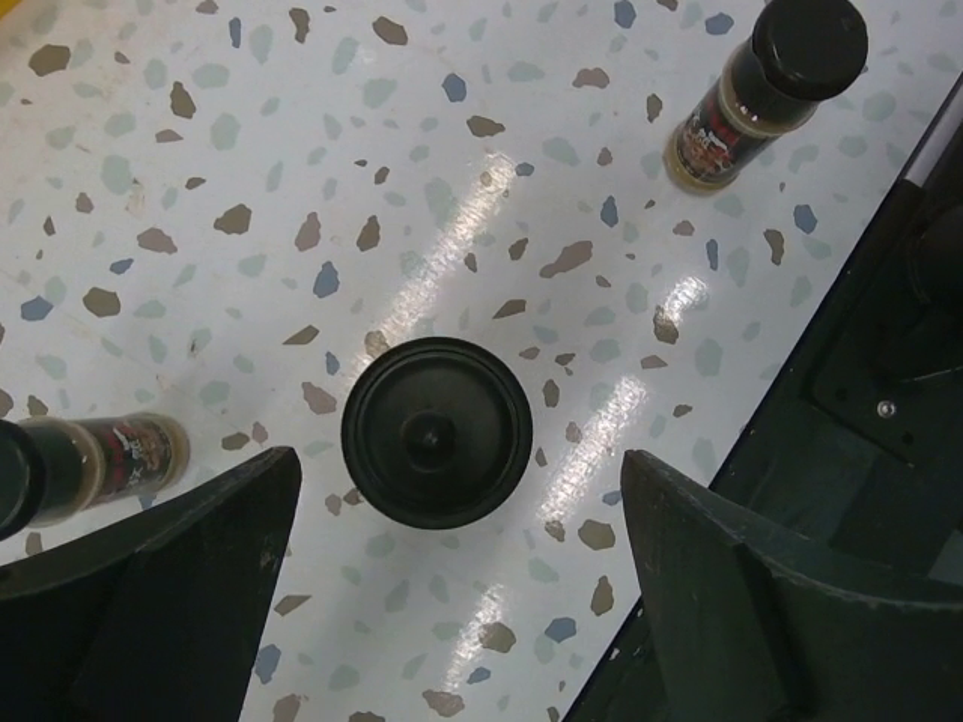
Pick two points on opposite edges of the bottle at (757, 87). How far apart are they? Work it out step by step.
Physical size ≈ 3.7 cm
Endpoints: (730, 60), (797, 127)
Size in the image = √((797 - 730)² + (127 - 60)²) = 95 px
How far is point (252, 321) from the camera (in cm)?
29.5
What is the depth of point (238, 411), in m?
0.29
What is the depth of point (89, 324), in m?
0.29
